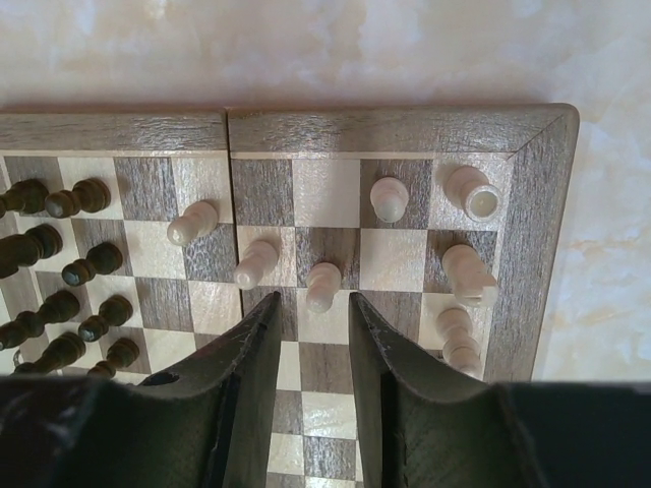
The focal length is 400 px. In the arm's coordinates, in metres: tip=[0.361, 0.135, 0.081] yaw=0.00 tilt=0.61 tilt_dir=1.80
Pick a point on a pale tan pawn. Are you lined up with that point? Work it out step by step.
Pale tan pawn: pixel (197, 221)
Where the gripper would land, going straight down: (325, 277)
Gap right in the image ≈ -0.057 m
Gap up in the image ≈ 0.023 m
Image right, in the arm's axes = (cos(yaw), sin(yaw)) = (cos(0.00), sin(0.00)) = (1.000, 0.000)
Image up, in the arm's axes = (-sin(yaw), cos(yaw)) = (0.000, 1.000)
Move = gap right × image right + gap up × image up = -0.057 × (1.000, 0.000) + 0.023 × (0.000, 1.000) = (-0.057, 0.023) m
Target = tip + move = (0.361, 0.135) + (-0.057, 0.023) = (0.304, 0.158) m
Length of the move = √((-0.057)² + 0.023²) = 0.061 m
Lined up (within 0.02 m)? 0.061 ≥ 0.02, so no
